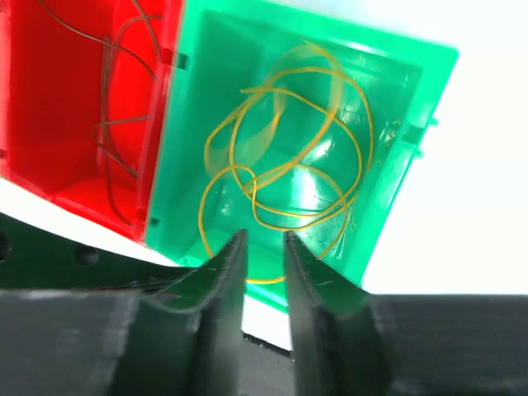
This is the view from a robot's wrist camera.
Looking at the image, is the green bin at 233,40 situated on the gripper's left or right? -> Left
Tool tip moves 4.3 centimetres along its heading. Still short of the green bin at 233,40 afterwards? Yes or no? -> Yes
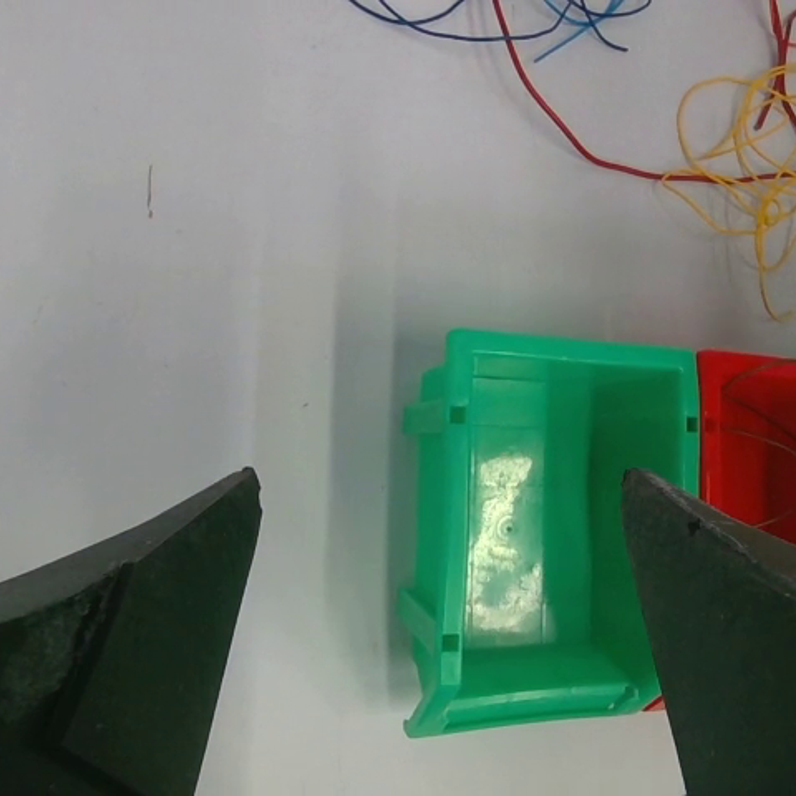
Looking at the image, is the green bin at 523,614 situated on the gripper's left or right? -> Right
Tool tip moves 7 centimetres along its heading. Still short of the green bin at 523,614 afterwards? Yes or no? -> No
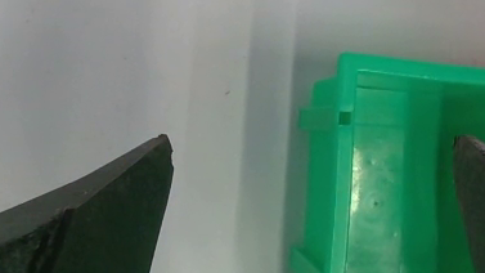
Looking at the image, is the green bin at 381,263 situated on the gripper's left or right? -> Right
Tool tip moves 10 centimetres along its heading. Still short of the green bin at 381,263 afterwards? Yes or no? -> No
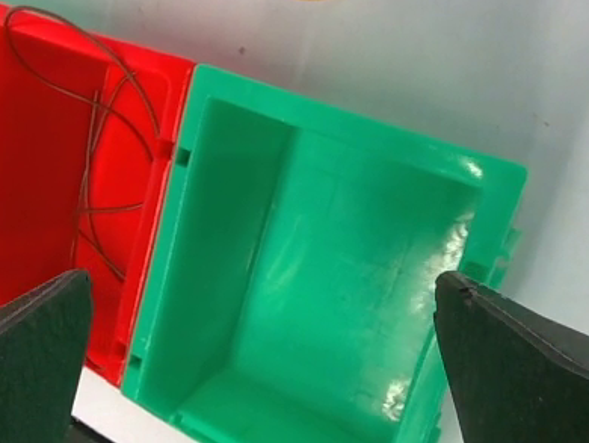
Looking at the image, is the green bin at 314,218 situated on the gripper's left or right? -> Right
Tool tip moves 3.8 centimetres along its heading. Still short of the green bin at 314,218 afterwards? Yes or no? -> Yes
